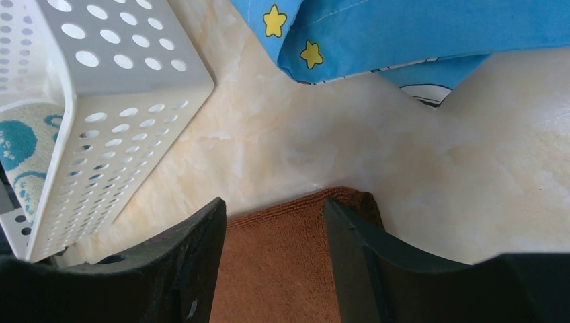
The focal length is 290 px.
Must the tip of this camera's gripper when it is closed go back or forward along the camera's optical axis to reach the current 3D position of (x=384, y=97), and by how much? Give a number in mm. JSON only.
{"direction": "back", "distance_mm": 24}

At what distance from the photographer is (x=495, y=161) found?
4.21 inches

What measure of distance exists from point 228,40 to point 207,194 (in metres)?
0.108

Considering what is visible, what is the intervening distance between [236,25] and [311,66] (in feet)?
0.186

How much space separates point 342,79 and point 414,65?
0.119 feet

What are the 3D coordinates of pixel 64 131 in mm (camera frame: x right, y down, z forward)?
(-96, -14, 124)

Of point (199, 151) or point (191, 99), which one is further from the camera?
point (199, 151)

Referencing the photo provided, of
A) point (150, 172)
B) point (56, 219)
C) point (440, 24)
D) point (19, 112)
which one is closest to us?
point (440, 24)

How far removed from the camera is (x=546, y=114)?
0.096 m

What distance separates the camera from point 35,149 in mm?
274

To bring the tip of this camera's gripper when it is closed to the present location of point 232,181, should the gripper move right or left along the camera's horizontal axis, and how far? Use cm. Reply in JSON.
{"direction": "left", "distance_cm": 3.1}

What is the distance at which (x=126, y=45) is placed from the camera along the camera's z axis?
0.141 metres

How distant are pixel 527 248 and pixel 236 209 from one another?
15.5cm

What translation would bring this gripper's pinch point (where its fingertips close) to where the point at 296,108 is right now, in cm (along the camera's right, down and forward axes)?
(1.0, -4.9, 0.3)

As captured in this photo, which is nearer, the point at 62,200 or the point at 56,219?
the point at 62,200

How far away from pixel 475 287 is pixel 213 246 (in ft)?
0.323

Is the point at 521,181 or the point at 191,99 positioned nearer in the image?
the point at 521,181

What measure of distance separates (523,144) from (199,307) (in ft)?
0.414

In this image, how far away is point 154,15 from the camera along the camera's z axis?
0.166 meters

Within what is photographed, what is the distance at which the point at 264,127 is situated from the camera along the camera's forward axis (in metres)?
0.168

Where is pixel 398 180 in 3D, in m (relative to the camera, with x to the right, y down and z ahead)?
(0.051, 0.008, 0.130)

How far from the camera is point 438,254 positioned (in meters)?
0.128

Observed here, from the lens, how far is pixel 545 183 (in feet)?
0.329

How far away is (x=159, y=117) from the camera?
0.556ft

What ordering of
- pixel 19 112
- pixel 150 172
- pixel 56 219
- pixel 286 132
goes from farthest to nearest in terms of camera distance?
pixel 19 112 → pixel 150 172 → pixel 56 219 → pixel 286 132

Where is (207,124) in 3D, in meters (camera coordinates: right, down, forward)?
(-0.053, -0.026, 0.196)

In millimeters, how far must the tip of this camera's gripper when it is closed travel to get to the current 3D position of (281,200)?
26
